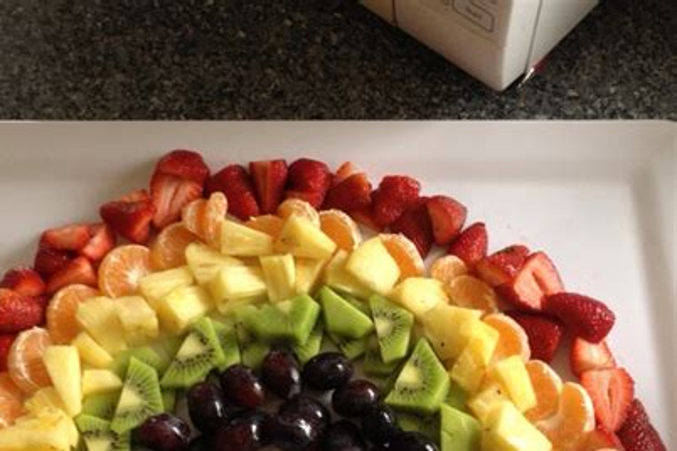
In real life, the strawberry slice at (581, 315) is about 3.3 cm long.
